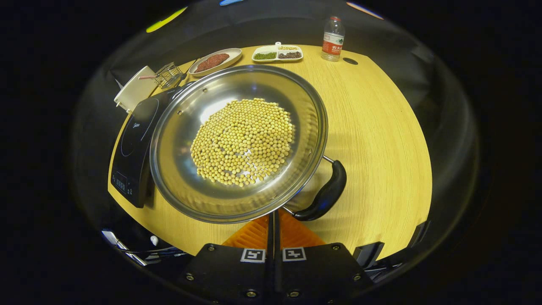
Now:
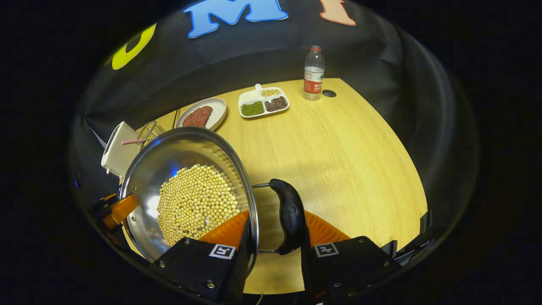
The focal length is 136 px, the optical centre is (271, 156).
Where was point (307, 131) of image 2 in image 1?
[313, 79]
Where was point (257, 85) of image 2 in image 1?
[277, 43]
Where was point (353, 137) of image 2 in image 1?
[364, 97]
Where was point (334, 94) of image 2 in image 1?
[356, 63]
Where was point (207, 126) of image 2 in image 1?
[219, 69]
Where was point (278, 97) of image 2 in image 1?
[294, 52]
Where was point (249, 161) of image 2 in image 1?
hidden
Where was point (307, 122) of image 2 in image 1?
[316, 74]
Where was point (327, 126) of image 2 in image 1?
[337, 80]
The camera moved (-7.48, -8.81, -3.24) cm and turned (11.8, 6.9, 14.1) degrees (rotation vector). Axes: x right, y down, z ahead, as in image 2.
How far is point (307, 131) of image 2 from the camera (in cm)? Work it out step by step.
In image 1: (313, 79)
Lens distortion: too large to triangulate
Depth ≈ 34.8 cm
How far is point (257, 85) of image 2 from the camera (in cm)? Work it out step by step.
In image 1: (277, 43)
Lens distortion: too large to triangulate
Depth ≈ 47.1 cm
